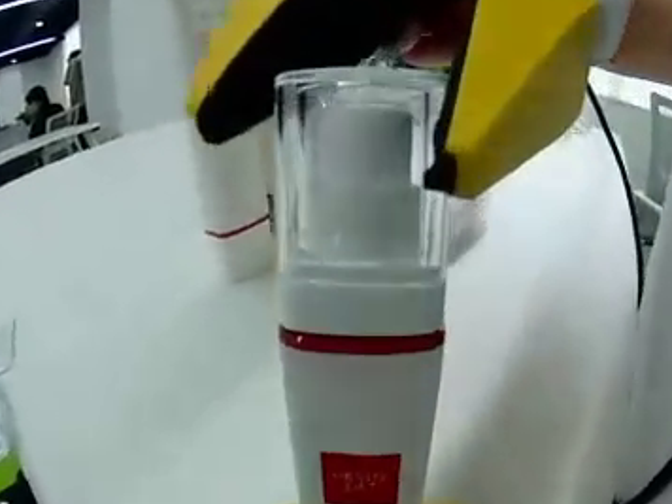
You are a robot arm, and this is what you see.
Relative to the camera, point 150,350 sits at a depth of 18.4 centimetres.
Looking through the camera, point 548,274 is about 24.8 centimetres away.
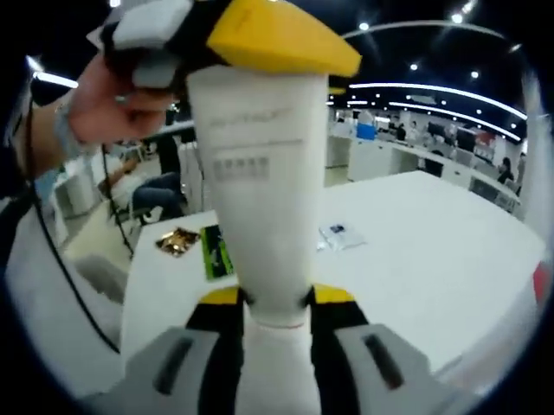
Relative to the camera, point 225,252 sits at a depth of 22.8 centimetres.
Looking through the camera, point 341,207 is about 34.9 centimetres away.
